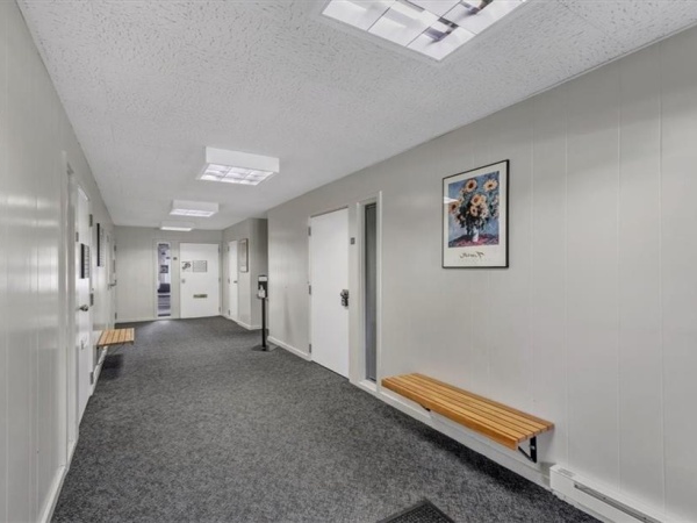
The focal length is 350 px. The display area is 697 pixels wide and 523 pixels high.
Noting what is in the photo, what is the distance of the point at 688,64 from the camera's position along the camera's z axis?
1612 millimetres

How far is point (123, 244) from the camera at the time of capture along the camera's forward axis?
801 centimetres

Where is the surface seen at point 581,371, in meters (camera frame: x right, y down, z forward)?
(1.29, 0.61, 1.97)

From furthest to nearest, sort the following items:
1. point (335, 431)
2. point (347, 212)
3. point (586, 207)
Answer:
point (347, 212) → point (335, 431) → point (586, 207)

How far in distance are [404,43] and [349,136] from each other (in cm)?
118

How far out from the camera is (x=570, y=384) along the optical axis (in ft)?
6.59

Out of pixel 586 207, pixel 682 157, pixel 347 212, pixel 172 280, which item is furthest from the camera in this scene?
pixel 172 280

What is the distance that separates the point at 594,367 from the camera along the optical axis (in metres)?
1.92

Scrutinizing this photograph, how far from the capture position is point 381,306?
345 cm

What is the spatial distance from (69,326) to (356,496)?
2107 mm

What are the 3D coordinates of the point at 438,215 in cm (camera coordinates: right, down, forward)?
(72, -37, 283)

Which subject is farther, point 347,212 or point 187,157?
point 347,212

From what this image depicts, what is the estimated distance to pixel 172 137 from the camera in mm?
2631

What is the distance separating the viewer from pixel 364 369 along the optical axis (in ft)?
12.5

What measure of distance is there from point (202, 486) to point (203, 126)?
2.37 meters

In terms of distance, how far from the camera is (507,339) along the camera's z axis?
2330 mm

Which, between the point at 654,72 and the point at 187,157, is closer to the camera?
the point at 654,72

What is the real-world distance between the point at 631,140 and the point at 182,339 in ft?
21.1

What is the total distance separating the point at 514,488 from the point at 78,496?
2568 mm

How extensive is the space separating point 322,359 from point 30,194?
362 cm

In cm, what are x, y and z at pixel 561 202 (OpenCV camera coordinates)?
(124, -34, 206)

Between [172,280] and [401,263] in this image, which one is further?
[172,280]

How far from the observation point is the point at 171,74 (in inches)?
70.5
